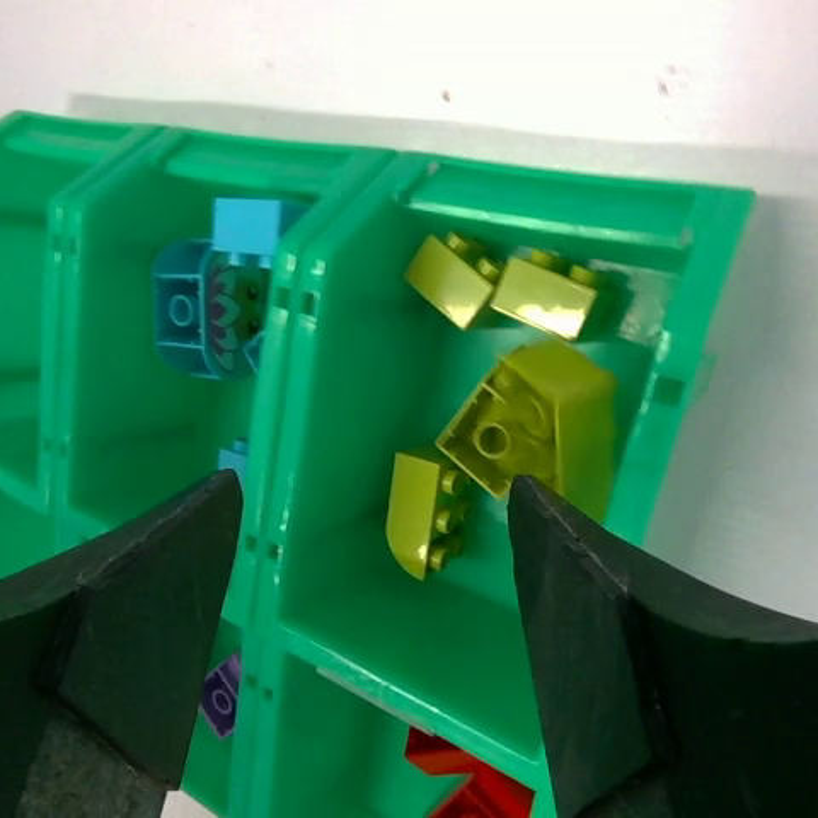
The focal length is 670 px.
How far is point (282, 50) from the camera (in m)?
0.297
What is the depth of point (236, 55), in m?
0.310
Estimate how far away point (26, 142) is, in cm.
33.5
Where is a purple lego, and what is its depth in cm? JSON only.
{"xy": [220, 685], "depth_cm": 35.7}
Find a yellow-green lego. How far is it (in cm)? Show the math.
Location: (428, 506)
Endpoints: (418, 578), (435, 450)
Size in pixels = sqrt((435 - 418)^2 + (578 - 450)^2) = 129 px
Physical size ≈ 5.0 cm
Depth = focal length * physical size / size in pixels = 670 * 5.0 / 129 = 26.0 cm
